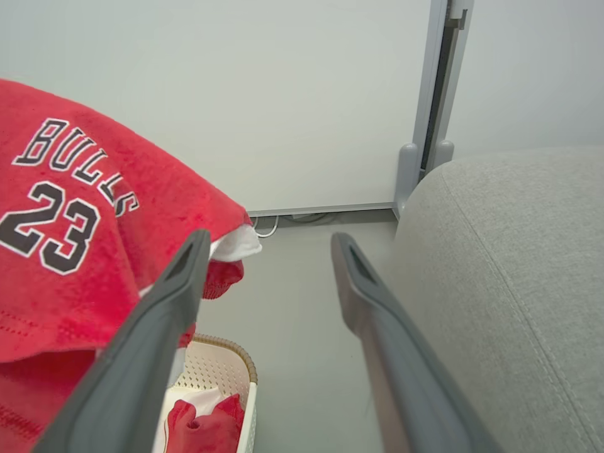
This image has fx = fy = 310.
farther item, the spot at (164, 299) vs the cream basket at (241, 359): the cream basket at (241, 359)
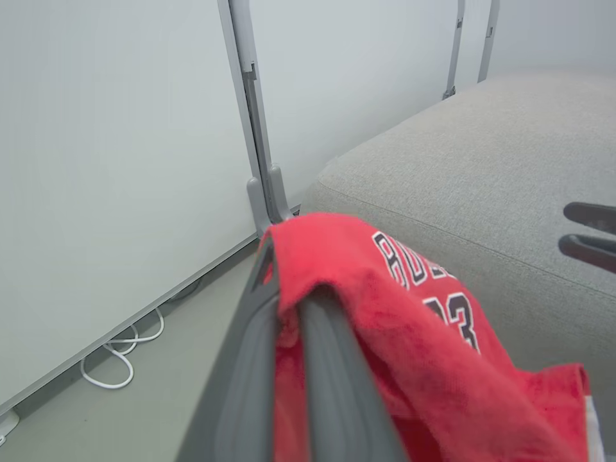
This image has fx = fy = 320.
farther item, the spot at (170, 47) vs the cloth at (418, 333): the spot at (170, 47)
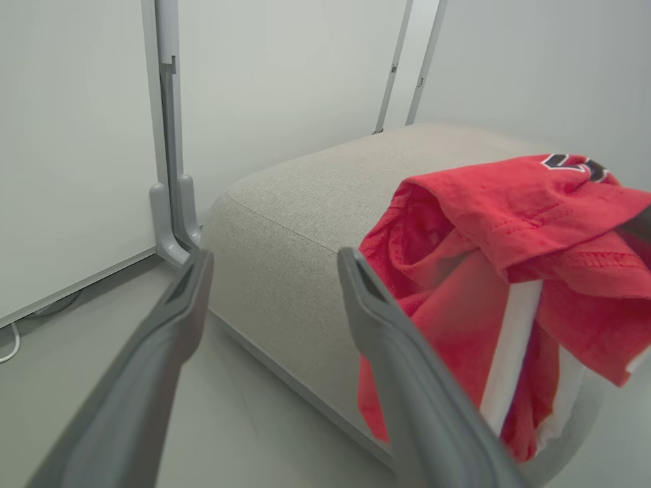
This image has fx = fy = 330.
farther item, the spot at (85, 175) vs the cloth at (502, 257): the spot at (85, 175)
